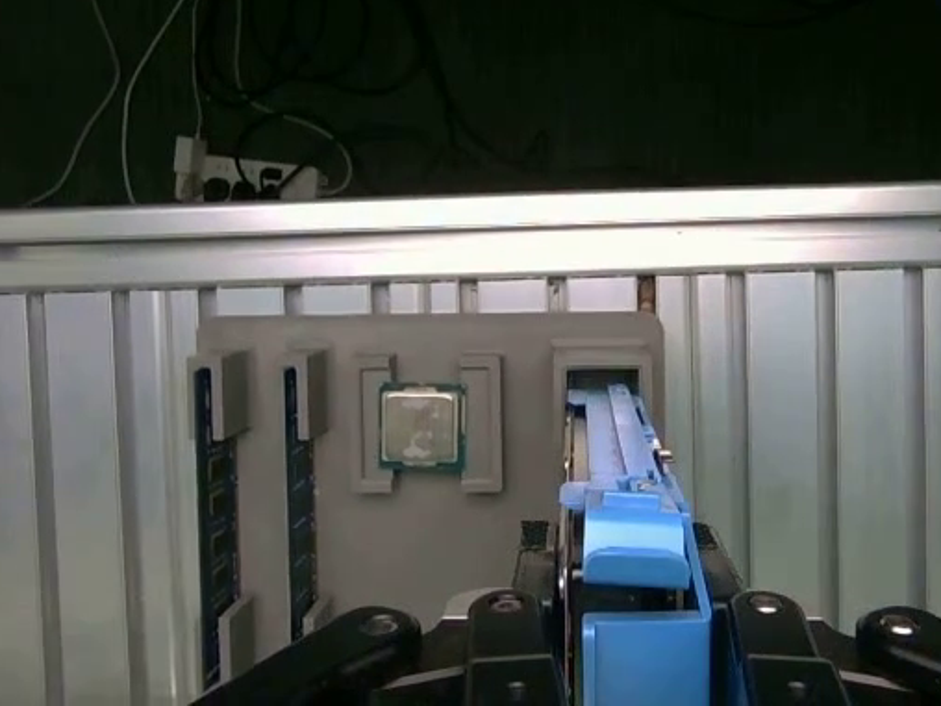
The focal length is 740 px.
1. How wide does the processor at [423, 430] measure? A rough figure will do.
0.04 m
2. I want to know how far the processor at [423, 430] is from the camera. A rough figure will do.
0.31 m
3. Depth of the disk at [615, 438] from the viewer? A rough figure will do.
0.20 m
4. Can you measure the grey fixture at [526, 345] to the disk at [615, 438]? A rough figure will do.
0.13 m
